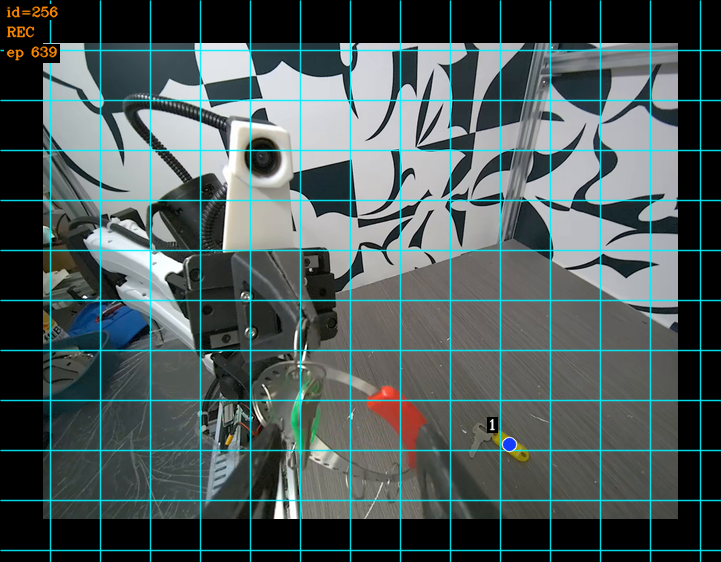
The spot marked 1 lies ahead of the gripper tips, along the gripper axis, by 7.1 in.
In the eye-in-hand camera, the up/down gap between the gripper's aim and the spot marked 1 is 11.0 in down.
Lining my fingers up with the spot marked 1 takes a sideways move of 9.2 in to the right.
